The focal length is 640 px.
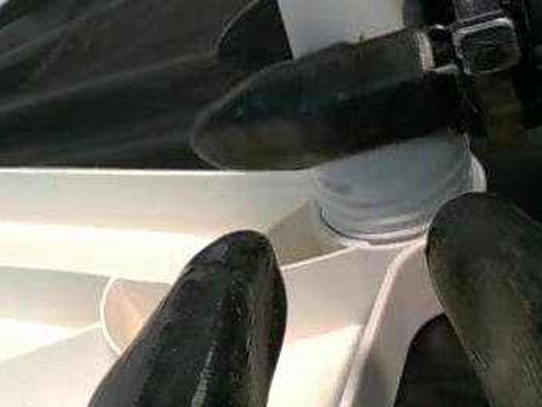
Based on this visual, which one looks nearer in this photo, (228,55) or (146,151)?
(228,55)

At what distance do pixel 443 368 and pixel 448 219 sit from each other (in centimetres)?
9.2

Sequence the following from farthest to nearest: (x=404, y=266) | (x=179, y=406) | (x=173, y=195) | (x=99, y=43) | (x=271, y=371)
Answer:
(x=99, y=43) > (x=173, y=195) > (x=404, y=266) > (x=271, y=371) > (x=179, y=406)

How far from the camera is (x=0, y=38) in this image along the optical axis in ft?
1.583

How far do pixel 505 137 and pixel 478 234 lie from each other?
0.193ft

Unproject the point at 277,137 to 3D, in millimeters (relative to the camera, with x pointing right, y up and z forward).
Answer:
(2, 15, 144)

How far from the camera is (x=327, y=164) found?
16.1cm

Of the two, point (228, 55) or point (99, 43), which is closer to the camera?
point (228, 55)

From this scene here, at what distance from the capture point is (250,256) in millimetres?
90

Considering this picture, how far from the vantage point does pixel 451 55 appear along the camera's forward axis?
12.8 centimetres

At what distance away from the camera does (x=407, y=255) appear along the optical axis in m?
0.164

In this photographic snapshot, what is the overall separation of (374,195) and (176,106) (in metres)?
0.190

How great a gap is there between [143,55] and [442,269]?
314 millimetres

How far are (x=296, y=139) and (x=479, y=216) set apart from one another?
6.1 centimetres

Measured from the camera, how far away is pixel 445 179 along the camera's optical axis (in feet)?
0.519

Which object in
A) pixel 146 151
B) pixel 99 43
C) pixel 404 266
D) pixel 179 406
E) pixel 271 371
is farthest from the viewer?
pixel 99 43

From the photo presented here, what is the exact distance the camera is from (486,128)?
5.36 inches

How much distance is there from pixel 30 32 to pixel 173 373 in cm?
46.5

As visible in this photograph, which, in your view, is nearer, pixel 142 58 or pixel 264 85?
pixel 264 85

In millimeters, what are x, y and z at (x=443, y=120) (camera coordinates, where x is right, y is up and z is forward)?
(38, 18, 137)

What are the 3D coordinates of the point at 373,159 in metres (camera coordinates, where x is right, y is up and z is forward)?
(0.025, 0.011, 0.153)

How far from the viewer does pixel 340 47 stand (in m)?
0.139

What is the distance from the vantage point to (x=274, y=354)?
0.293 ft
